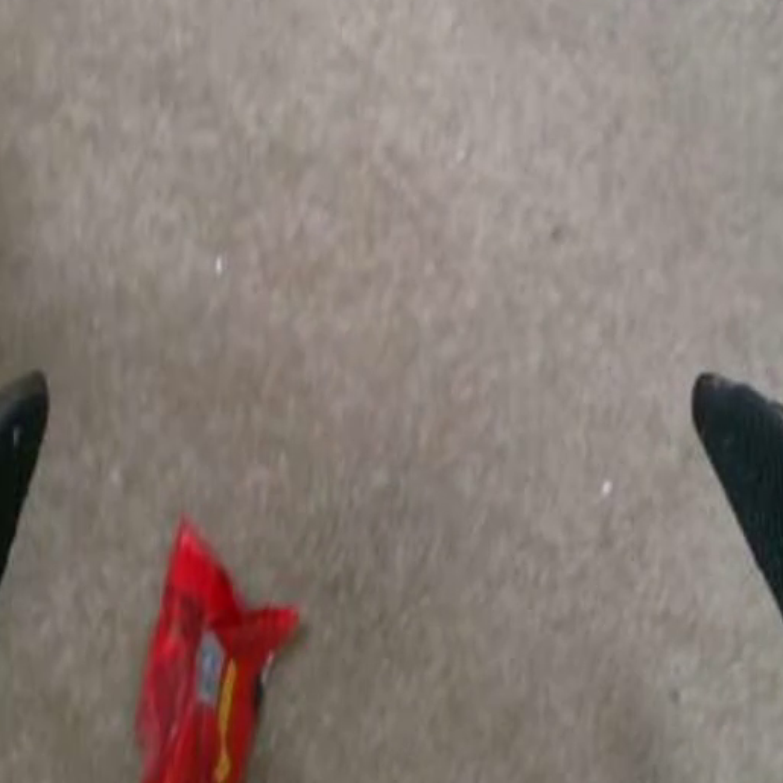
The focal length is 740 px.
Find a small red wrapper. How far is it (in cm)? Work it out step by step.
Location: (209, 722)
Edges: (142, 689), (258, 715)
Size in the image = √((258 − 142)² + (715 − 689)²) = 119 px
Physical size ≈ 3.2 cm
Depth = focal length × physical size / size in the image = 740 × 3.2 / 119 = 19.9 cm
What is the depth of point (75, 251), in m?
0.26
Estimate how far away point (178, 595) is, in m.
0.21
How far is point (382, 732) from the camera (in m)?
0.21
